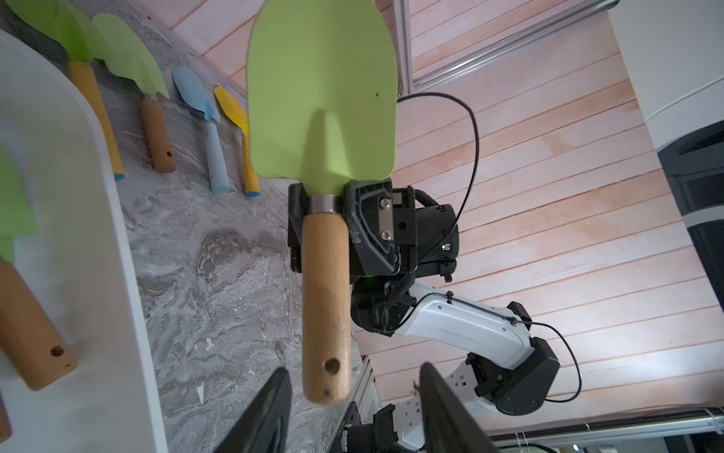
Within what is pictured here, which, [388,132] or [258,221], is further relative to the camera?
[258,221]

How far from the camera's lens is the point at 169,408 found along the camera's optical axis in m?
0.248

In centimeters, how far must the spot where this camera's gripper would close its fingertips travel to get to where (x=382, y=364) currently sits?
82.3

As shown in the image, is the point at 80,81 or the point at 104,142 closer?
the point at 104,142

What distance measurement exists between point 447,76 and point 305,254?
81.2 centimetres

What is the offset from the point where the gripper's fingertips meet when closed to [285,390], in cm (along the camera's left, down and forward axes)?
(2.4, 0.0, -0.9)

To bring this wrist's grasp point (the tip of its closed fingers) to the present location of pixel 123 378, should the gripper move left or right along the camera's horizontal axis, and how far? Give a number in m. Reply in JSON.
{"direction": "left", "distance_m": 0.161}

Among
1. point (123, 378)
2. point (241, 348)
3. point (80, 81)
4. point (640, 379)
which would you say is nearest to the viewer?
point (123, 378)

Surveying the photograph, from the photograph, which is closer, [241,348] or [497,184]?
[241,348]

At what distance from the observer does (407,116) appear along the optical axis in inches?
30.87

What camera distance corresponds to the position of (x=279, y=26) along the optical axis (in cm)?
10.0

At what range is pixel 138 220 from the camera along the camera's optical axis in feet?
0.881

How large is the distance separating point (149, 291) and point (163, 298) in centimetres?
1.6

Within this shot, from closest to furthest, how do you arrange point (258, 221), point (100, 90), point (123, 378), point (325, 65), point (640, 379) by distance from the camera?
point (325, 65)
point (123, 378)
point (100, 90)
point (258, 221)
point (640, 379)

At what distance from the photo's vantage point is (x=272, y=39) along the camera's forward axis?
0.331 feet

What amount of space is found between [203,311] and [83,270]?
0.146 m

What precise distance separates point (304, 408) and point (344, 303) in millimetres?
432

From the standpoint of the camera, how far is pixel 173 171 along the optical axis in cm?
31.1

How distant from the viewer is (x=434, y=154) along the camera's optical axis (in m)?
0.773

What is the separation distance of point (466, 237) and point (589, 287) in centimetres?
33.3

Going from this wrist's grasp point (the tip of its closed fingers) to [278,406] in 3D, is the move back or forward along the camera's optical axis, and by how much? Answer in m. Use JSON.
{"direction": "back", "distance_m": 0.017}

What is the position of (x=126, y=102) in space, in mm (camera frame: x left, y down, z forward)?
(264, -139, 292)

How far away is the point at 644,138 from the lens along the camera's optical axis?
25.64 inches

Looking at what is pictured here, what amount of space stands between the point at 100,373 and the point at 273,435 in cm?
19.0

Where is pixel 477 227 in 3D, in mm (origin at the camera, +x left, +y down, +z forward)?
(-363, -11, 755)

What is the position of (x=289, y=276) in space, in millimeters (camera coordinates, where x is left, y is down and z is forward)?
(136, 86, 522)

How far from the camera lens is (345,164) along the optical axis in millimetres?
122
